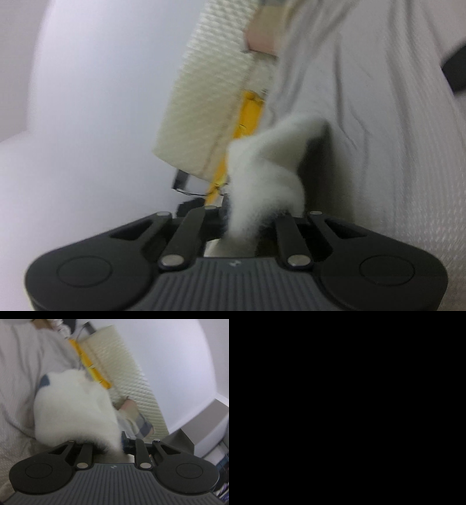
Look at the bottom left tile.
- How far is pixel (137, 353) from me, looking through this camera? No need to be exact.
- 4 ft
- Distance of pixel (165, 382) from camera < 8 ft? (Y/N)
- Y
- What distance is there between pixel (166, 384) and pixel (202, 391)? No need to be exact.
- 3 ft
